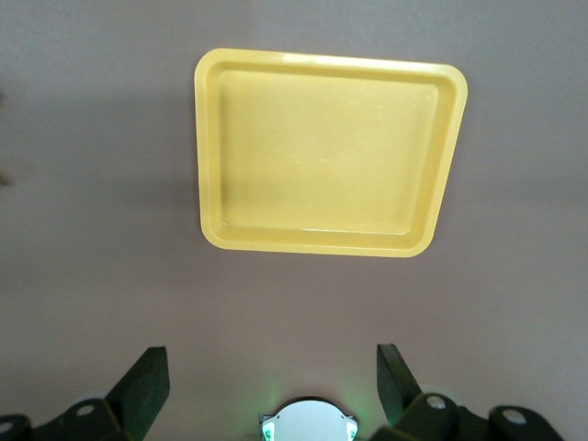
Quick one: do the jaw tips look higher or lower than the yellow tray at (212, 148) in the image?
In the image, the jaw tips appear lower than the yellow tray at (212, 148).
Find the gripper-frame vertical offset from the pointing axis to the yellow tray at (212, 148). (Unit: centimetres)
Just 12.1 centimetres up.
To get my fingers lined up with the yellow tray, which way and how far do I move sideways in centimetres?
Best guess: 9.7 centimetres to the left.
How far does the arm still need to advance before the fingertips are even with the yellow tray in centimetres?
Something like 32.4 centimetres.
